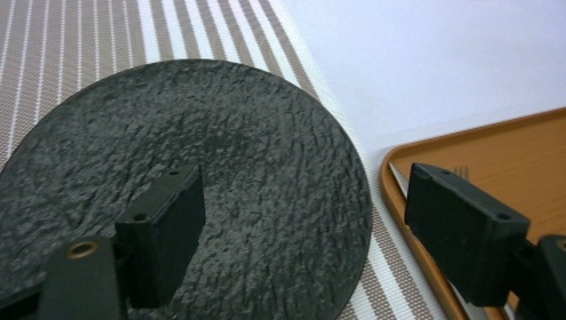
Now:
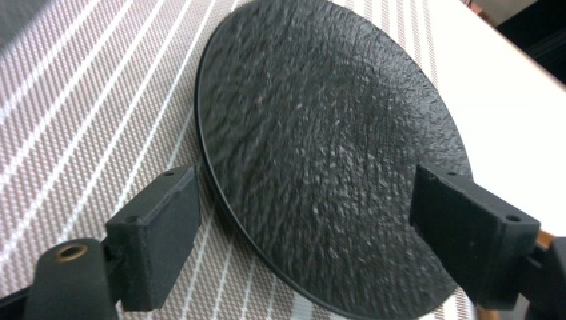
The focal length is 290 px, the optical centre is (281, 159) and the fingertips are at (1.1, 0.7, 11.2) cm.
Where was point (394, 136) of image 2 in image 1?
[252, 150]
